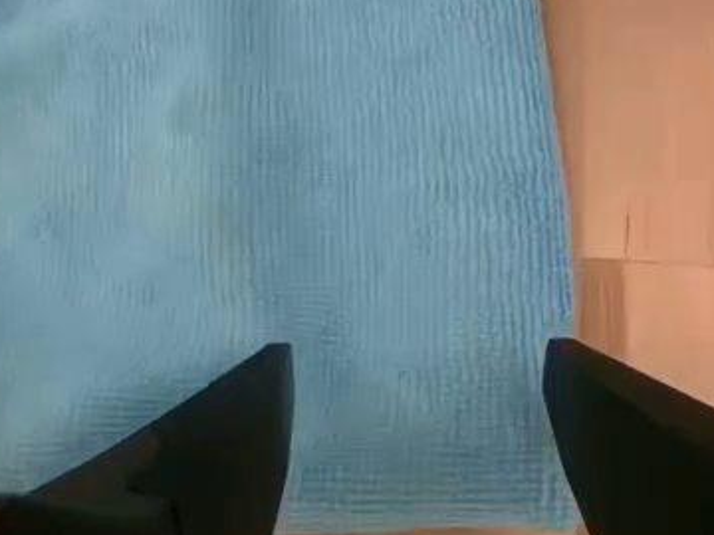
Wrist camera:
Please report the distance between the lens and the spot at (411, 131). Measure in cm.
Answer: It's about 14.4 centimetres away.
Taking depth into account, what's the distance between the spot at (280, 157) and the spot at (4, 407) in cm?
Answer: Best guess: 8.2 centimetres.
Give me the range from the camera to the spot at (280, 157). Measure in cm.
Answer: Roughly 14.6 centimetres from the viewpoint.
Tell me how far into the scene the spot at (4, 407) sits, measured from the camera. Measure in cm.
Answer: Its depth is about 14.0 centimetres.
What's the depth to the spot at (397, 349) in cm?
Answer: About 13.2 centimetres from the camera.
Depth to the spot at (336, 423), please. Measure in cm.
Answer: Looks like 13.1 centimetres.
